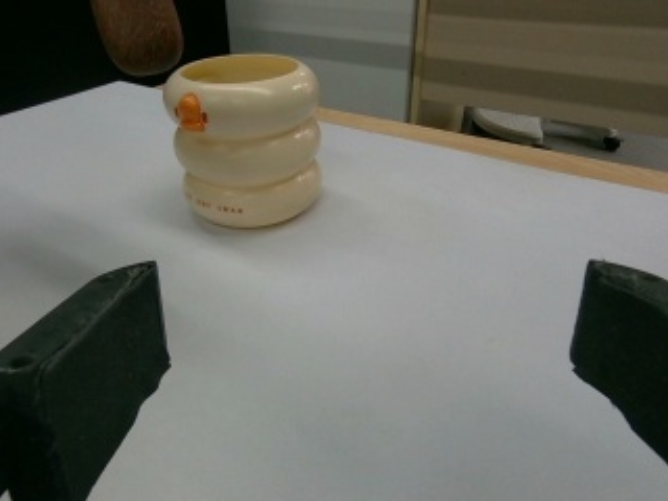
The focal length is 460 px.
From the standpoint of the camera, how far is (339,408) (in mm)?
201

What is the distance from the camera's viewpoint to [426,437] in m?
0.189

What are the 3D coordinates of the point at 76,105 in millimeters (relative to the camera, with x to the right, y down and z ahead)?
(-323, -182, 561)

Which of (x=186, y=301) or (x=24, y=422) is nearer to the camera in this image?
(x=24, y=422)

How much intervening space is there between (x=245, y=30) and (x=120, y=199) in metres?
1.578

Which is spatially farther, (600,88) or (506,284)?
(600,88)

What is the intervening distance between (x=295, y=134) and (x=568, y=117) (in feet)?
4.192

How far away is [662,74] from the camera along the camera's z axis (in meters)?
1.142

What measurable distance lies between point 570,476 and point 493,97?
1.399 m

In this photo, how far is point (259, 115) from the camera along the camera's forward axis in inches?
10.75

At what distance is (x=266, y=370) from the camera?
219 mm

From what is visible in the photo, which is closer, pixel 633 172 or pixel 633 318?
pixel 633 318

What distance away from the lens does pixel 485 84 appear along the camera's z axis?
1.387 m

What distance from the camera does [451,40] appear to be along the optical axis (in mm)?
1366

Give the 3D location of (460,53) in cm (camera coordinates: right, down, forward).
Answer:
(38.2, -59.7, 137.2)

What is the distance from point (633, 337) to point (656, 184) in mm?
398

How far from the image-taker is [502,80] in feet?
4.439
